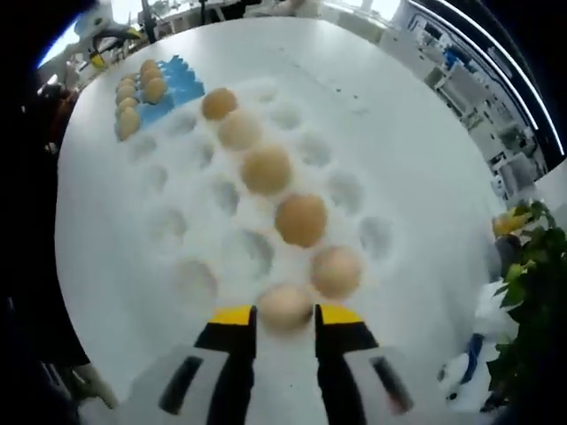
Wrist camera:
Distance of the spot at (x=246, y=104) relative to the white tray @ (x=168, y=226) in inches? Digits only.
6.0
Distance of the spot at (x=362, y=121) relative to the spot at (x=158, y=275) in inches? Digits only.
12.8
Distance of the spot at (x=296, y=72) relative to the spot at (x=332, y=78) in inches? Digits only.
2.8
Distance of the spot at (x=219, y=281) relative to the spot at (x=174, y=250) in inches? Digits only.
1.8
